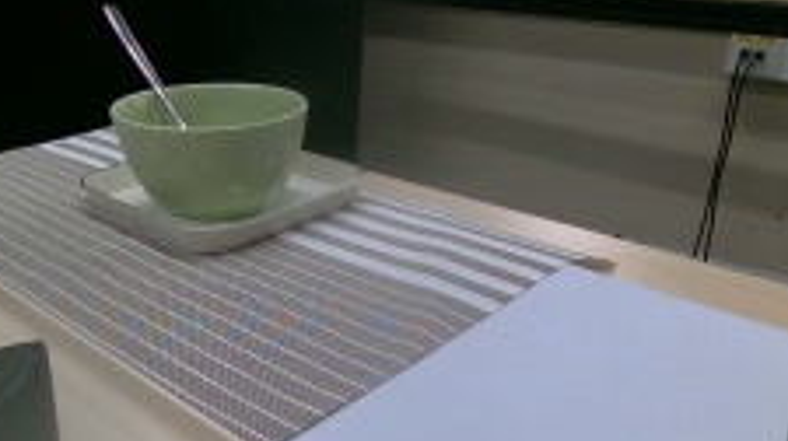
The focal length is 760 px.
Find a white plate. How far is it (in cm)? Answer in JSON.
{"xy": [320, 190], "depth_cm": 51.6}
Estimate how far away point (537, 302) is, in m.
0.378
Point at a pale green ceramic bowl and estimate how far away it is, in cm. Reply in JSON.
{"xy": [211, 169], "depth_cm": 43.3}
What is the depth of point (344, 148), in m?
1.448
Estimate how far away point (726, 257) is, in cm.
141.8
